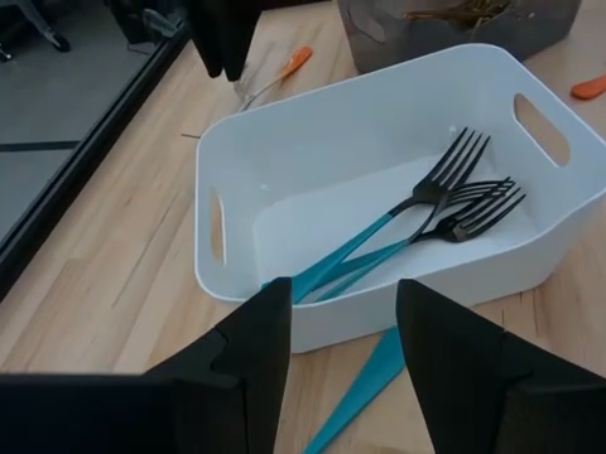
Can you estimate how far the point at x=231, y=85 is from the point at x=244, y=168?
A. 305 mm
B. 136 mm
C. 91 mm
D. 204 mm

D.

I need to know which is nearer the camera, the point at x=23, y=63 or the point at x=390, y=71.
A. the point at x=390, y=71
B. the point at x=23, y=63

A.

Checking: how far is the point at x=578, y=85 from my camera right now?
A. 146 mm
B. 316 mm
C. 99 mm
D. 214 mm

B.

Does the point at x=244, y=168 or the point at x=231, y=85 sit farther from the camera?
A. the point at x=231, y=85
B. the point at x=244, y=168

A.

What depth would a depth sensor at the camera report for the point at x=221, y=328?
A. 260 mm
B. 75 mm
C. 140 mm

B.

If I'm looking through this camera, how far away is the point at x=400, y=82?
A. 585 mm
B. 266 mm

B.

